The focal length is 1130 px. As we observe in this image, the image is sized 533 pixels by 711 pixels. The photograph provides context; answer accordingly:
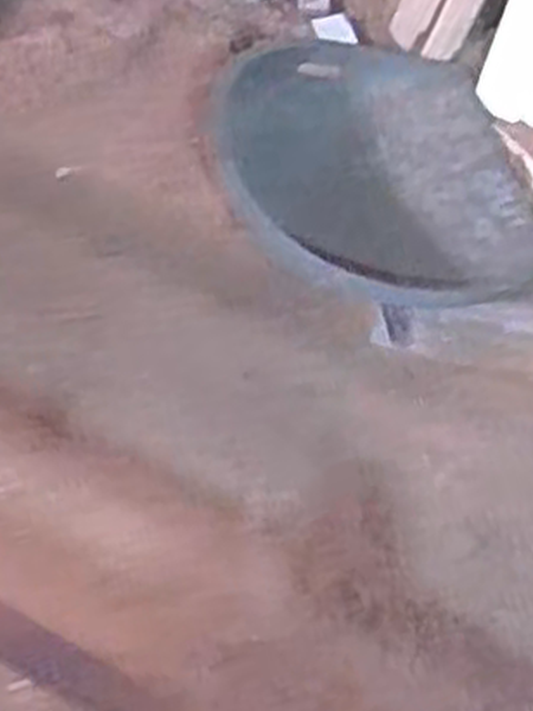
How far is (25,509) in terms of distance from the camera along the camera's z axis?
4.353 feet

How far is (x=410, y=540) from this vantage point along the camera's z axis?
1268 millimetres

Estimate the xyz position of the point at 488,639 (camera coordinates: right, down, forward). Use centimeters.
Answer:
(23.8, 30.3, 119.8)

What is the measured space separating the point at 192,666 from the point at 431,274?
0.546m

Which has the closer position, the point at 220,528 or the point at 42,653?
the point at 42,653

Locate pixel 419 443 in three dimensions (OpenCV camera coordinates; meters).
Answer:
(0.180, 0.104, 1.322)

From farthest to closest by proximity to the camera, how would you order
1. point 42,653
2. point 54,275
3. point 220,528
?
point 54,275, point 220,528, point 42,653

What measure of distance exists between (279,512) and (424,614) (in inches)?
8.10

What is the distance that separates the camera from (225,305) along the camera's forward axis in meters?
1.411

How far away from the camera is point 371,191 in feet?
4.724

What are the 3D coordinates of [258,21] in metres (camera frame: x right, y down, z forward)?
(-0.010, -0.491, 1.667)

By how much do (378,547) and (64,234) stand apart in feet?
1.967

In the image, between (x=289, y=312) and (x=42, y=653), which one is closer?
(x=42, y=653)

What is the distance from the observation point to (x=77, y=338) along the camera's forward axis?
142.1 cm

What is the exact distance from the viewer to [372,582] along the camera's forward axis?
1249 mm

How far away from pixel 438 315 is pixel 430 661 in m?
0.419

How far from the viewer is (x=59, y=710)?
1.187 metres

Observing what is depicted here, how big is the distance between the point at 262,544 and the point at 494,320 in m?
0.391

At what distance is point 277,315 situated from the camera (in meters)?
1.388

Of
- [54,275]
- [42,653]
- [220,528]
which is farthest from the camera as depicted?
[54,275]

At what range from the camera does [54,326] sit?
143.8cm

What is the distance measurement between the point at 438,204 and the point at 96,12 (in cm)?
61.5
